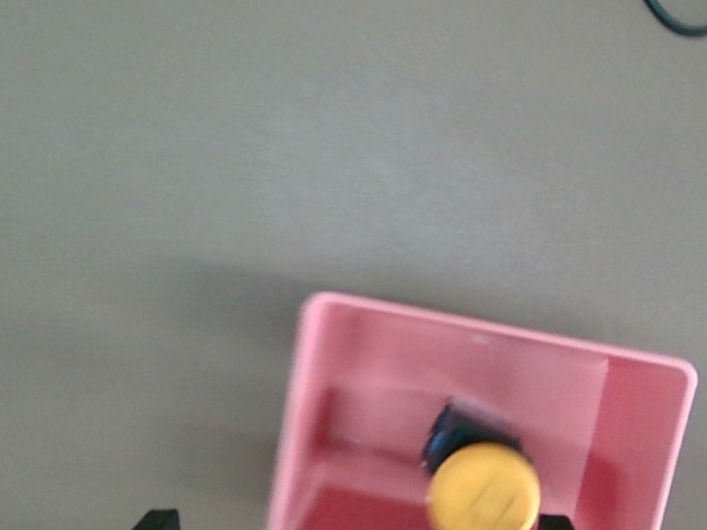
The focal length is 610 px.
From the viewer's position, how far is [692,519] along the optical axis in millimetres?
274

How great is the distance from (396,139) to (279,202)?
0.202ft

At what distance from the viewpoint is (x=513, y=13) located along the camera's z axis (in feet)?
0.905

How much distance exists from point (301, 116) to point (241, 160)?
0.034 meters

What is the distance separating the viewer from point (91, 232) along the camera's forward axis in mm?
298

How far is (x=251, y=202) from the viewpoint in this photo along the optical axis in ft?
0.951

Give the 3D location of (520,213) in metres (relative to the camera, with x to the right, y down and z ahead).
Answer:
(0.077, -0.024, 0.278)

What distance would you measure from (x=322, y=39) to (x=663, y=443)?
226 millimetres

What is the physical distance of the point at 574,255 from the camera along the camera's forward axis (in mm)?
276

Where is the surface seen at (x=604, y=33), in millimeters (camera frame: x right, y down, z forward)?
(114, -105, 272)

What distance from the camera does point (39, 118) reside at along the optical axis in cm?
29.8

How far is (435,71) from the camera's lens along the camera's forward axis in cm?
28.0

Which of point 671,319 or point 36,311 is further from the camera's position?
point 36,311

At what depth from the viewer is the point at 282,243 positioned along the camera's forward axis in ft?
0.948

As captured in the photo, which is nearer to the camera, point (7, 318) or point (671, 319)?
point (671, 319)

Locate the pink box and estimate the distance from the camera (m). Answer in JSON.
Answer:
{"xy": [635, 377], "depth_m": 0.250}

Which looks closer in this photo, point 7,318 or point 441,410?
point 441,410

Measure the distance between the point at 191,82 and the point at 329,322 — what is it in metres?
0.134

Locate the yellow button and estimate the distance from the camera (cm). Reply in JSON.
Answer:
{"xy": [482, 499], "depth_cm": 20.3}

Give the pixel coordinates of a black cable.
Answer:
(693, 30)
